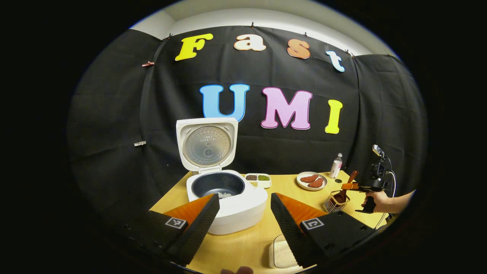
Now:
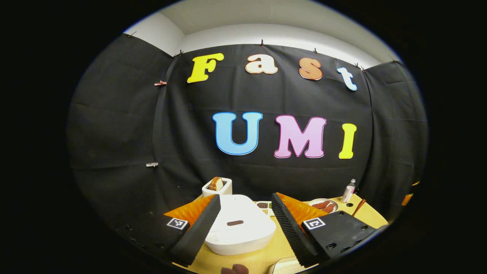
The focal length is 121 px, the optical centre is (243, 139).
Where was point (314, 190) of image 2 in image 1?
[301, 161]
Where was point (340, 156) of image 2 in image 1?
[326, 130]
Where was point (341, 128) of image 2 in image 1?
[327, 103]
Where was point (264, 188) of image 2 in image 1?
[252, 159]
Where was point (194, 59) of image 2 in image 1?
[183, 40]
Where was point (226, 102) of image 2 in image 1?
[214, 76]
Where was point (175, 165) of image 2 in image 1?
[164, 142]
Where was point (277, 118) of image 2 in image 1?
[264, 90]
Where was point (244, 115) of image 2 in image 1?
[231, 87]
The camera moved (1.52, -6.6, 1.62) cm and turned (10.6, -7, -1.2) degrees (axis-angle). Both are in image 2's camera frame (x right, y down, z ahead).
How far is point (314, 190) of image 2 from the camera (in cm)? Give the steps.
Same point in image 1: (301, 161)
Lens distortion: too large to triangulate
Depth ≈ 68.4 cm
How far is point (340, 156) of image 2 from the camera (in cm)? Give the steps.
Same point in image 1: (326, 130)
Lens distortion: too large to triangulate
Depth ≈ 64.5 cm
